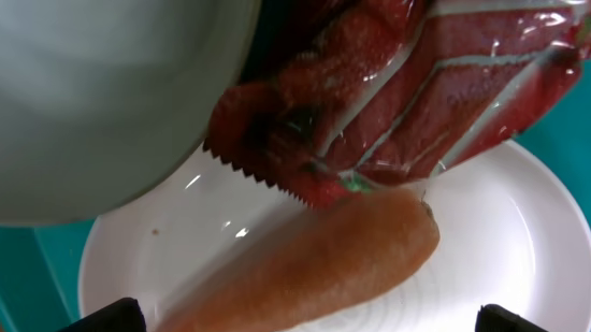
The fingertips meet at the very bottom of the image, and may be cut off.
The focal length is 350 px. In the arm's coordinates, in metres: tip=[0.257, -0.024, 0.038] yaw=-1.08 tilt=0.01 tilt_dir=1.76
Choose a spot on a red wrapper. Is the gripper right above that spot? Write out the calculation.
Red wrapper: pixel (420, 80)
Going straight down, the gripper lands at: (308, 279)
Offset right in the image ≈ 0.021 m
Offset up in the image ≈ 0.063 m
Image right, in the arm's axes = (cos(yaw), sin(yaw)) = (cos(-1.08), sin(-1.08)) = (0.471, -0.882)
Image up, in the arm's axes = (-sin(yaw), cos(yaw)) = (0.882, 0.471)
Move = offset right × image right + offset up × image up = 0.021 × (0.471, -0.882) + 0.063 × (0.882, 0.471) = (0.065, 0.011) m
Target = tip + move = (0.257, -0.024) + (0.065, 0.011) = (0.322, -0.013) m
Length of the move = √(0.065² + 0.011²) = 0.066 m
Lined up (within 0.02 m)? 0.066 ≥ 0.02, so no
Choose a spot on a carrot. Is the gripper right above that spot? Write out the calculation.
Carrot: pixel (354, 257)
Going straight down, the gripper lands at: (308, 279)
Offset right in the image ≈ 0.014 m
Offset up in the image ≈ 0.009 m
Image right, in the arm's axes = (cos(yaw), sin(yaw)) = (cos(-1.08), sin(-1.08)) = (0.471, -0.882)
Image up, in the arm's axes = (-sin(yaw), cos(yaw)) = (0.882, 0.471)
Move = offset right × image right + offset up × image up = 0.014 × (0.471, -0.882) + 0.009 × (0.882, 0.471) = (0.015, -0.008) m
Target = tip + move = (0.257, -0.024) + (0.015, -0.008) = (0.272, -0.032) m
Length of the move = √(0.015² + (-0.008)²) = 0.017 m
Lined up (within 0.02 m)? 0.017 < 0.02, so yes
